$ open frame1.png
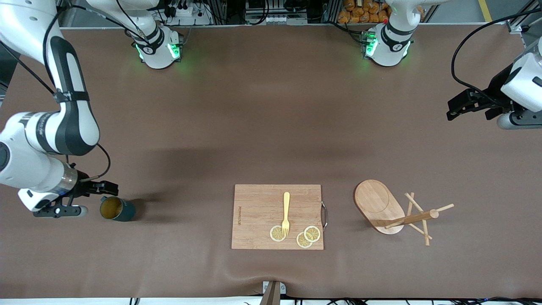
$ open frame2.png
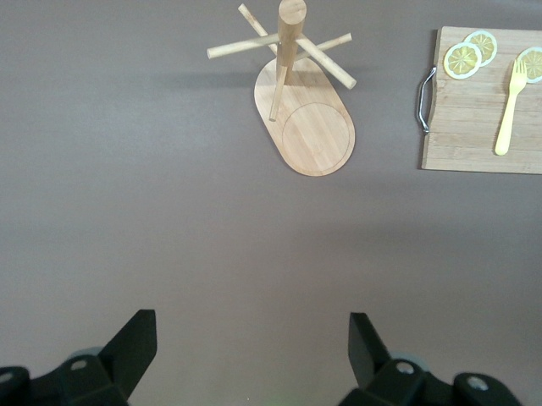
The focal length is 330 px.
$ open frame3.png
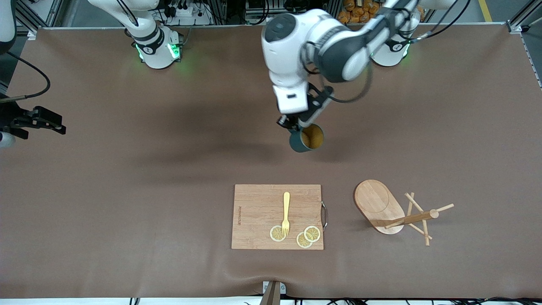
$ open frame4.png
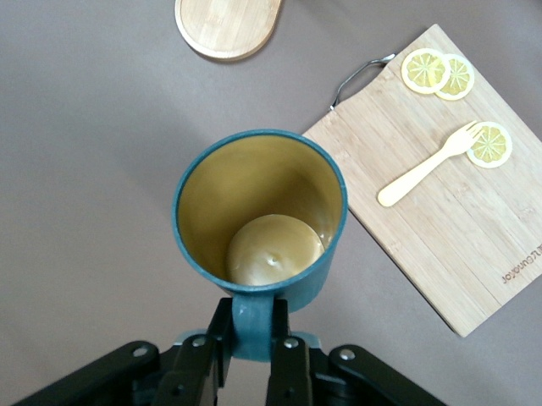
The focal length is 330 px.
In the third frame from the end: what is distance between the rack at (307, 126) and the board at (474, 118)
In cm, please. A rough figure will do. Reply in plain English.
30 centimeters or so.
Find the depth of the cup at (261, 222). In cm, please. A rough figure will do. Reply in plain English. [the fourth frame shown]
Roughly 21 centimeters from the viewpoint.
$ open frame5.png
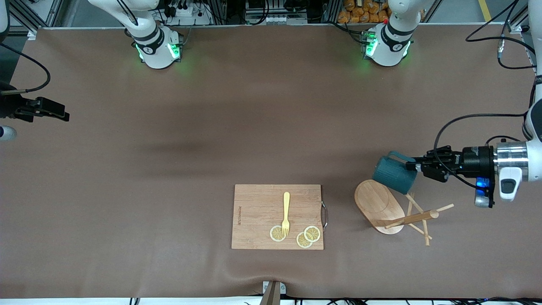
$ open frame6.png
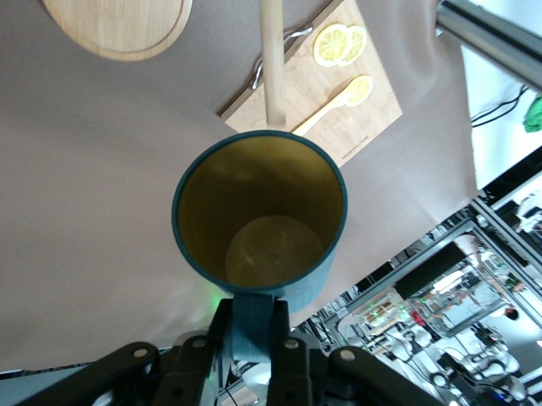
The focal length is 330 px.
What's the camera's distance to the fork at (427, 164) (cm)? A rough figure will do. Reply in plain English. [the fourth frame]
Its depth is about 42 centimeters.
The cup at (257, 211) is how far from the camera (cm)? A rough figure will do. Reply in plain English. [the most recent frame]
About 21 centimeters.
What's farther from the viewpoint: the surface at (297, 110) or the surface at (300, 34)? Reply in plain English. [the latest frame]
The surface at (297, 110) is more distant.
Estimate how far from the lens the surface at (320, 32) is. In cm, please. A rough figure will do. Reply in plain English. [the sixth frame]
Approximately 44 centimeters.
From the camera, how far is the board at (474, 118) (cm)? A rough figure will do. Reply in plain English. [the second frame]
It's 57 centimeters away.
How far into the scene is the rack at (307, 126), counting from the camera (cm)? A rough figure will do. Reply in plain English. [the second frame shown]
Around 58 centimeters.
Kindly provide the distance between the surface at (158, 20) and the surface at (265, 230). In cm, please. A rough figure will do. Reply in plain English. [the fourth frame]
Approximately 39 centimeters.
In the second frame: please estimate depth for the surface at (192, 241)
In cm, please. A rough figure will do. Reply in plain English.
It's about 62 centimeters away.
